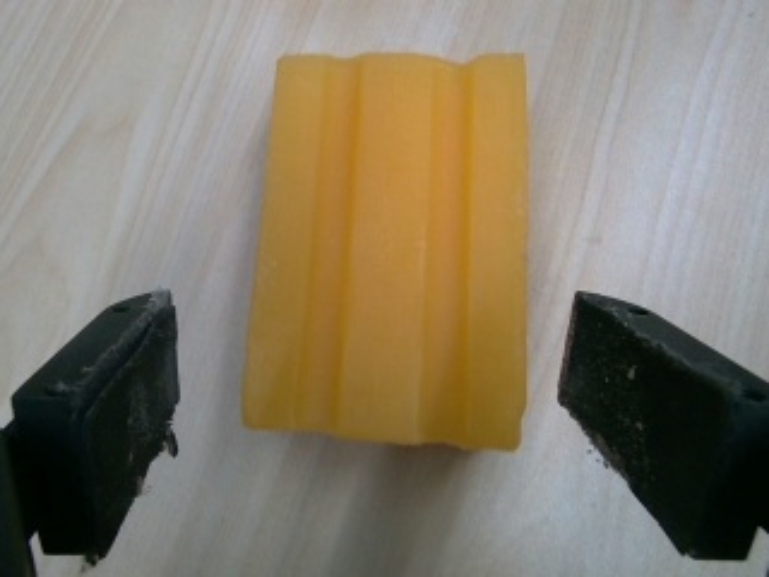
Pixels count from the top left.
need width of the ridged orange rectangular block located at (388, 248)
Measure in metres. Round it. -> 0.07 metres or so.
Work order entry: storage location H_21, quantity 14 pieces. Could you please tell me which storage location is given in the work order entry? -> Location H_21
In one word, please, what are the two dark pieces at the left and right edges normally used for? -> Gripping
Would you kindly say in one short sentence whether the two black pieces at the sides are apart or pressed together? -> The two black pieces are apart, with a wide gap between them.
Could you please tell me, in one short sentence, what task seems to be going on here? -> A robot or hand-held gripper seems to be getting ready to pick up a yellow-orange block.
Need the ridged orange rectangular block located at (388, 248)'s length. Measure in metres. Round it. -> About 0.10 metres, I think.
